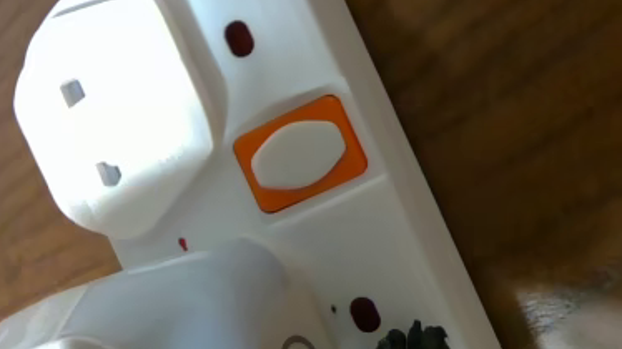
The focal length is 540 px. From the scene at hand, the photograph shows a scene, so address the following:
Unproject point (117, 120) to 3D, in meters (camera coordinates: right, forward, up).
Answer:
(-0.038, 0.114, 0.011)

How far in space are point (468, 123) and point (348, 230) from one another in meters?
0.035

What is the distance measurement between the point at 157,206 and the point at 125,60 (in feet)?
0.096

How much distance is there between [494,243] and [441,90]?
3.5 cm

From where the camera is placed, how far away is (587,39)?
0.316 feet

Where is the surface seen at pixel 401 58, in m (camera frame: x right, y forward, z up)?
(0.020, 0.116, 0.025)

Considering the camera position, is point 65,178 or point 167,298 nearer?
point 167,298

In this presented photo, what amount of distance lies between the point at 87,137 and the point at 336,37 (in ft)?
0.183

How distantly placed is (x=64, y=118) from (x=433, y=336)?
0.288 feet

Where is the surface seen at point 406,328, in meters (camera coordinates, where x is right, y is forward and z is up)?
(0.018, 0.097, -0.028)

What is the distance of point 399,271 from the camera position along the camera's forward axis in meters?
0.097

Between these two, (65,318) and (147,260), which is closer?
(65,318)

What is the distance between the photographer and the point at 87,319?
85mm

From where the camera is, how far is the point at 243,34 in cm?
10.4

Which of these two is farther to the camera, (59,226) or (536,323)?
(59,226)

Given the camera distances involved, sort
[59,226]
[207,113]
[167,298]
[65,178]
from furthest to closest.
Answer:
1. [59,226]
2. [65,178]
3. [207,113]
4. [167,298]

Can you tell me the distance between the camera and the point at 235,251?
0.095 m

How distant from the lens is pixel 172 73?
105 mm

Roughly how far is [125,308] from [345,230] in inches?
1.50

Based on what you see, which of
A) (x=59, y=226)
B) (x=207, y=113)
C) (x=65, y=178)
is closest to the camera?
(x=207, y=113)

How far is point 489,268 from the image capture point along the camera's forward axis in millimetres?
113

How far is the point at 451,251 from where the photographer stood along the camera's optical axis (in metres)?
0.107

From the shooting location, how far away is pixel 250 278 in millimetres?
87
